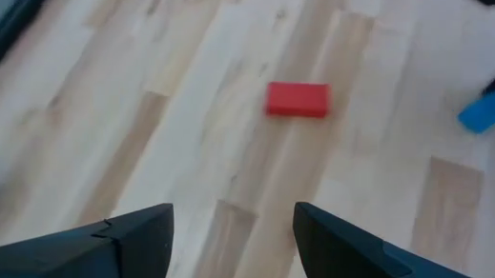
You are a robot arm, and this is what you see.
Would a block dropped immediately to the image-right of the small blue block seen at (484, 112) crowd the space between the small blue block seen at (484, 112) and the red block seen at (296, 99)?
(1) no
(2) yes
1
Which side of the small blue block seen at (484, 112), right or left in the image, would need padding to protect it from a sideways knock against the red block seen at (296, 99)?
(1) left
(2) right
1
